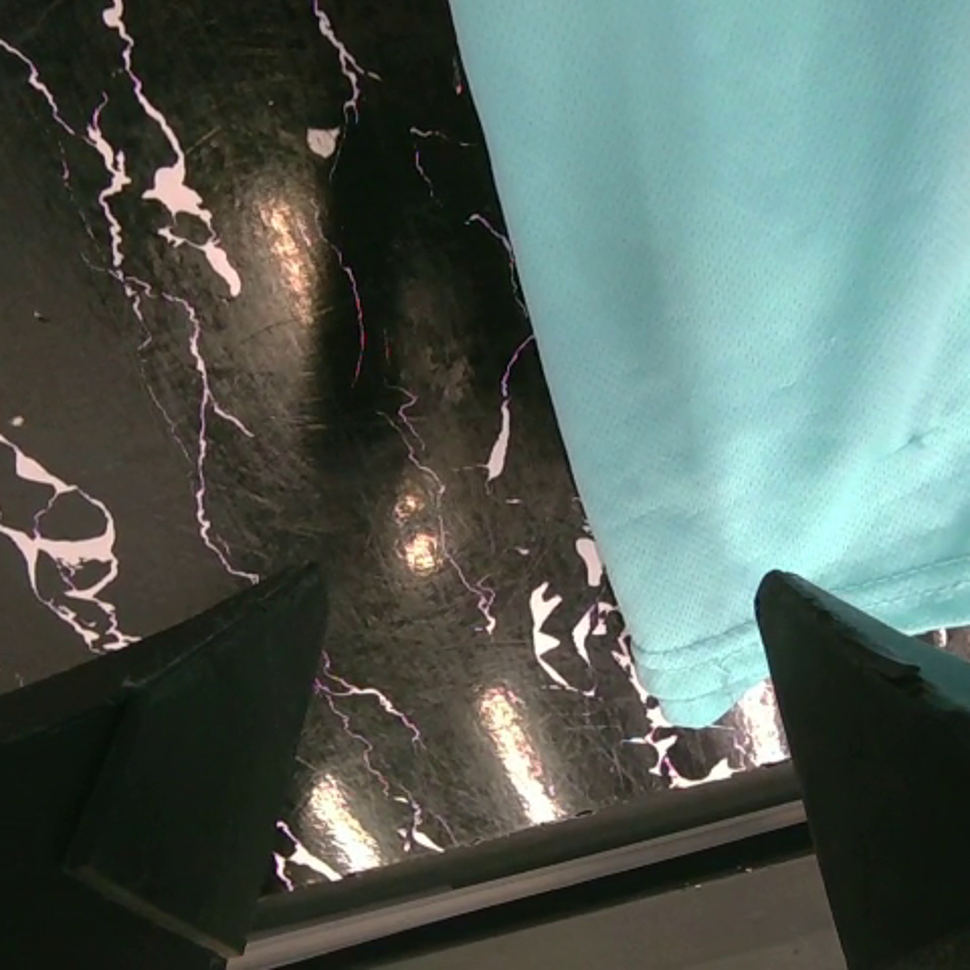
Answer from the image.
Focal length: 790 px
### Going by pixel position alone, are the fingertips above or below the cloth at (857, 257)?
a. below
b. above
a

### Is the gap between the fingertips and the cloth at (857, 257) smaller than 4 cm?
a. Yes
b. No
b

